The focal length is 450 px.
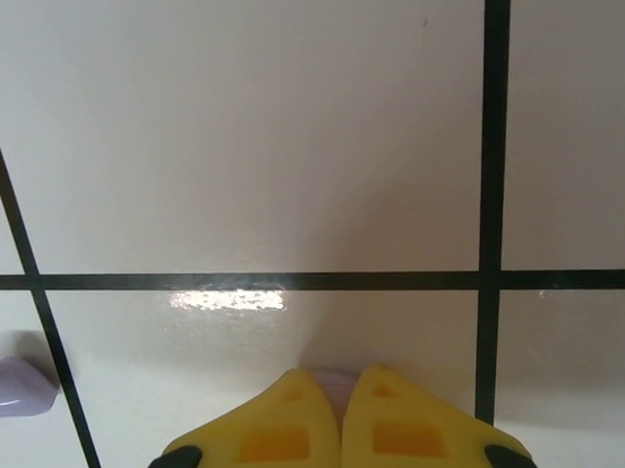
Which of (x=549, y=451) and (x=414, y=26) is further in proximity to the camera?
(x=549, y=451)

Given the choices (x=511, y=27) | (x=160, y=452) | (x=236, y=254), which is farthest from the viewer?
(x=160, y=452)

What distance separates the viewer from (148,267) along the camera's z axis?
3.83 inches

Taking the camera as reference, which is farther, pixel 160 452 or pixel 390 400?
pixel 160 452

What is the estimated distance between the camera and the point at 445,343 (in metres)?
0.09

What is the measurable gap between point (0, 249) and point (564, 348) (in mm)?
123

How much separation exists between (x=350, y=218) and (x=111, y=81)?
0.170 feet

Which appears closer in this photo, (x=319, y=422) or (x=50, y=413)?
(x=319, y=422)

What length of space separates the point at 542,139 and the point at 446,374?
5.0 centimetres

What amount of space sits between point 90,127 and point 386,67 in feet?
0.19

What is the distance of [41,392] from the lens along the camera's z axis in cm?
10.8

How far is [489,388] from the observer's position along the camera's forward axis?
0.09 metres

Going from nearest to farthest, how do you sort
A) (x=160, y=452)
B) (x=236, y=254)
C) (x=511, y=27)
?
1. (x=511, y=27)
2. (x=236, y=254)
3. (x=160, y=452)

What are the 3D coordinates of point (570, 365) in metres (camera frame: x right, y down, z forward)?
(0.051, 0.026, 0.085)

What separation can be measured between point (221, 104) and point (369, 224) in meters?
0.04

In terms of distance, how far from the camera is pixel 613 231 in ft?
0.25

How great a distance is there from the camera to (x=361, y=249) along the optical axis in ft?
0.28

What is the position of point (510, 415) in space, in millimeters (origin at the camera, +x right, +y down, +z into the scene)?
(42, 38, 92)

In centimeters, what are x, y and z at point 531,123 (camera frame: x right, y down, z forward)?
(3.7, -1.8, 7.3)

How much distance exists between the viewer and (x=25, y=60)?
0.09 m

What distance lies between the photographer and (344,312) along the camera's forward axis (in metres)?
0.09

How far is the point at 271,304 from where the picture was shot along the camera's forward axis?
0.09 m
